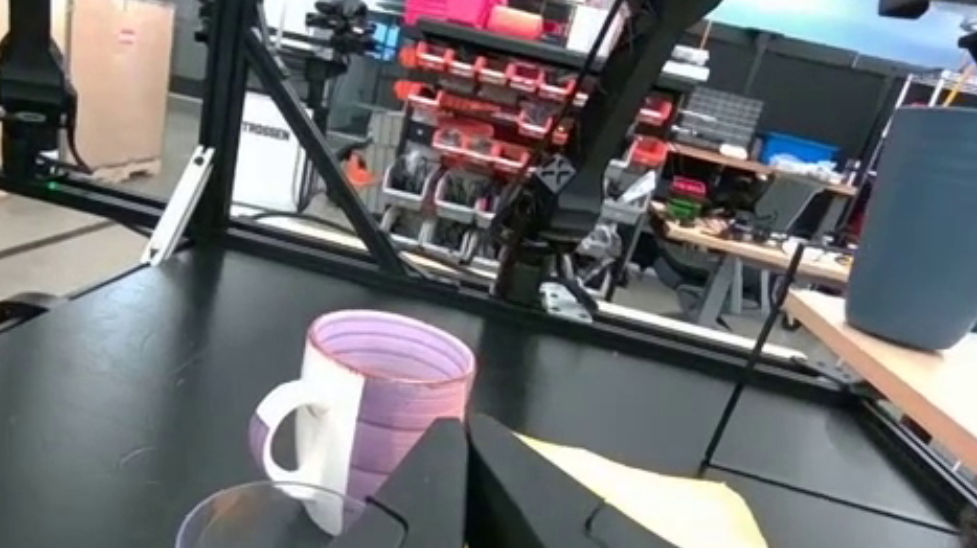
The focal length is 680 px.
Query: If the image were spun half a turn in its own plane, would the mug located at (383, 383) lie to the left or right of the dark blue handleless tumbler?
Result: right
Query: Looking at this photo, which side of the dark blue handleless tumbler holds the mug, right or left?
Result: left
